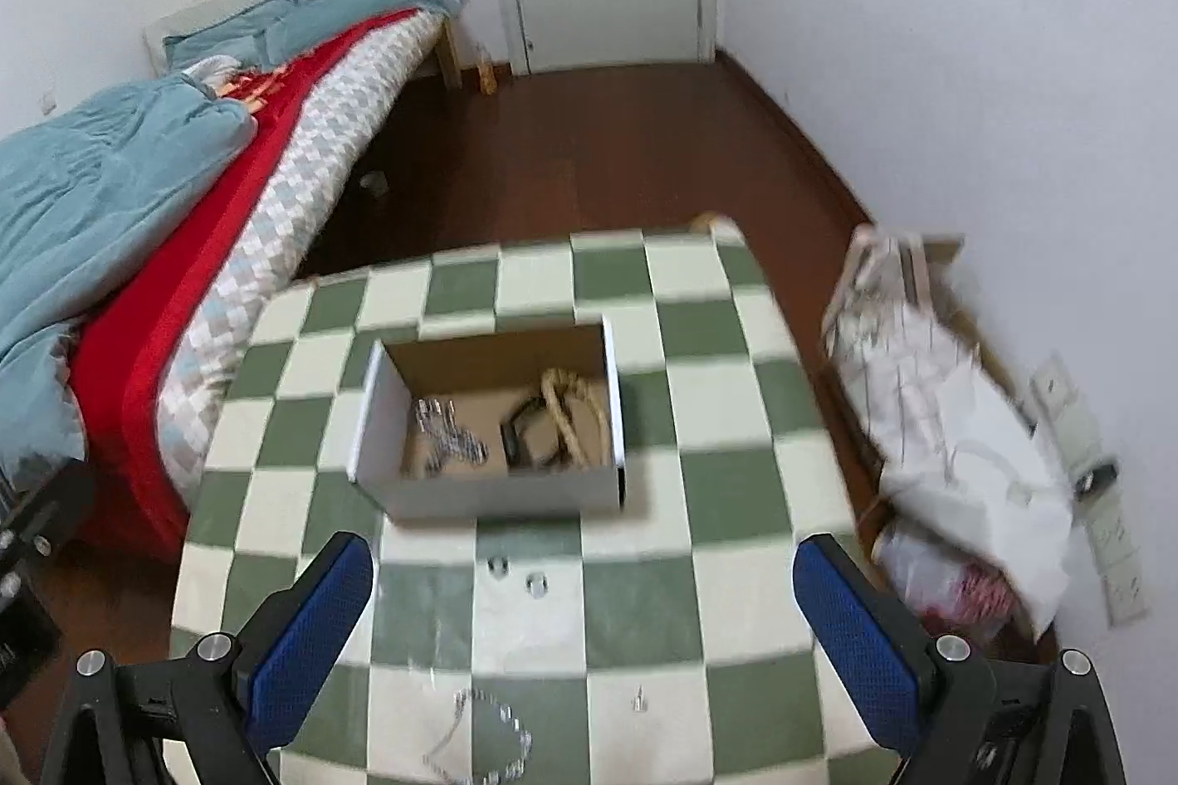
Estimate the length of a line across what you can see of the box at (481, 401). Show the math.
Actual span ≈ 13.6 cm
Endpoints: (476, 334), (490, 516)
Span in the image = √((490 - 476)² + (516 - 334)²) = 183 px
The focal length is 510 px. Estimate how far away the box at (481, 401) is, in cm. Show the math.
Distance from the camera = focal length · actual span / span in the image = 510 · 13.6 / 183 = 37.9 cm
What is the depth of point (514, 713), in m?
0.28
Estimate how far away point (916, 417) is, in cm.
63.7
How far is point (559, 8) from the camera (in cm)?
175.3
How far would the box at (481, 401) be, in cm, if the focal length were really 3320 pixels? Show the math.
Distance from the camera = focal length · actual span / span in the image = 3320 · 13.6 / 183 = 246.7 cm
